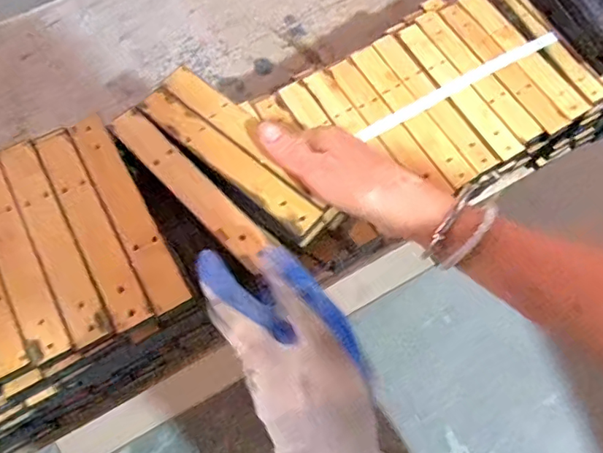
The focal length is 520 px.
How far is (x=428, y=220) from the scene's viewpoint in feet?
1.162

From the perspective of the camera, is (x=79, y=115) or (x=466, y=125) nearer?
(x=466, y=125)

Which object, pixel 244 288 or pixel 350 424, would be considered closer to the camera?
pixel 350 424

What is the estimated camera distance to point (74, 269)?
38.8 centimetres

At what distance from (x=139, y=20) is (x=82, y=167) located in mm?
449

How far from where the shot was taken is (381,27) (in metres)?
0.770

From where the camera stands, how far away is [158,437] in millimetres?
1327

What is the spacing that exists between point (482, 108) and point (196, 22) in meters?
0.461

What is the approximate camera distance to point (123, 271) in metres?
0.387

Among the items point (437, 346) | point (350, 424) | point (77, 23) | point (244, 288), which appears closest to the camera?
point (350, 424)

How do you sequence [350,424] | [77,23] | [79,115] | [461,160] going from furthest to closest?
[77,23] → [79,115] → [461,160] → [350,424]

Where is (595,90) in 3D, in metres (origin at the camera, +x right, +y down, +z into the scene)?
(0.300, -0.139, 0.536)

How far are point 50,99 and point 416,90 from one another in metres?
0.511

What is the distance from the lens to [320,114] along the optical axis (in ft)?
1.711

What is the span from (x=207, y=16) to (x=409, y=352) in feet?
3.305

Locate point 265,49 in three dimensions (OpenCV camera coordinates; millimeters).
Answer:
(-52, -255, 754)

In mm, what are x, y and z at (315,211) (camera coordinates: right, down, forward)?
(11, -12, 404)

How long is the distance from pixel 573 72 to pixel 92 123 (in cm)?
47.7

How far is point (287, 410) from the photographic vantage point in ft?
1.046

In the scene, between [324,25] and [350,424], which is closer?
[350,424]

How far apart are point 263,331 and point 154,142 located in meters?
0.194

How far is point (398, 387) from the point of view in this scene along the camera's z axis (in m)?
1.420

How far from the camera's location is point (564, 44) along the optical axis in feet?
1.819
